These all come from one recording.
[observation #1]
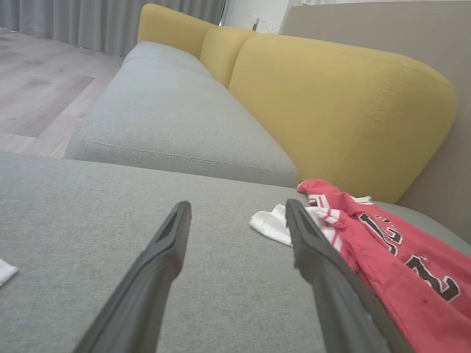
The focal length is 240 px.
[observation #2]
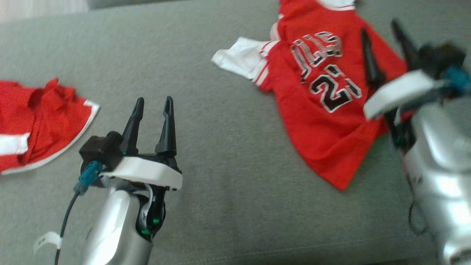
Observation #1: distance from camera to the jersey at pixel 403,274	23 centimetres
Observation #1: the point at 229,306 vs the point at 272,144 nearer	The point at 229,306
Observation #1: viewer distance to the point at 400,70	54 centimetres
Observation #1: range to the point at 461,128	63 centimetres
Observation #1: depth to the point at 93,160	46 centimetres
